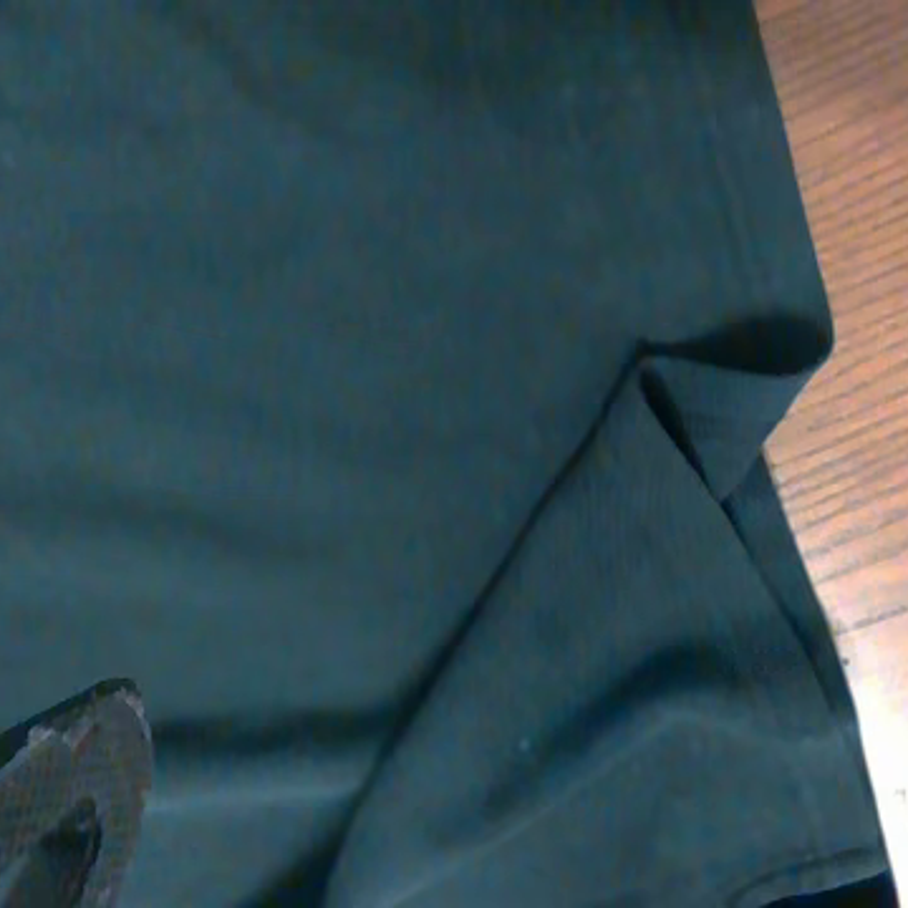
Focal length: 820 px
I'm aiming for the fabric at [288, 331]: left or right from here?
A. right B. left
B.
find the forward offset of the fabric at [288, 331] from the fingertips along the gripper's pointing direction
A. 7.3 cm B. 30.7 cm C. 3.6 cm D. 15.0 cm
D.
